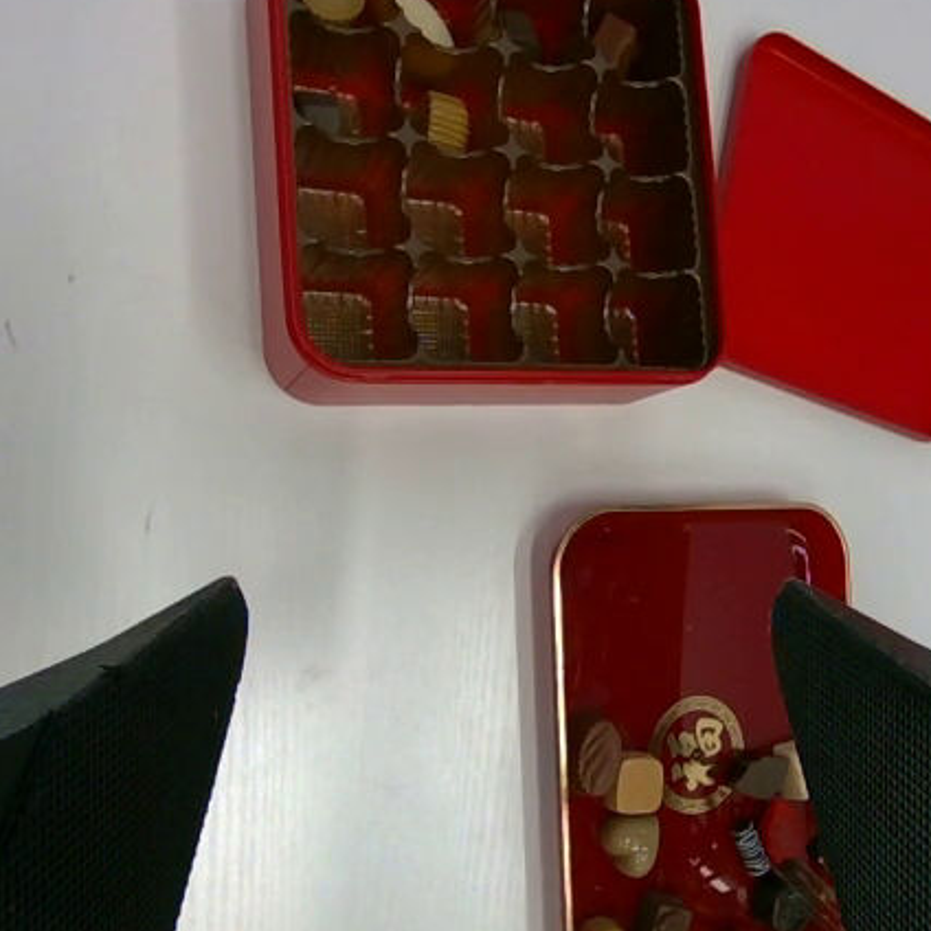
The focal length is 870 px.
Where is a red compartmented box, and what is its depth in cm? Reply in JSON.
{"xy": [541, 264], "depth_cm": 35.1}
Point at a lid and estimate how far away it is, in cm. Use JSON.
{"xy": [855, 203], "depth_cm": 47.8}
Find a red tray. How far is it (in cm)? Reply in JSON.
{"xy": [664, 591], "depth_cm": 40.9}
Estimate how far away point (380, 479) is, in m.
0.357
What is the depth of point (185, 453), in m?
0.326
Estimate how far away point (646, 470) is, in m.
0.413
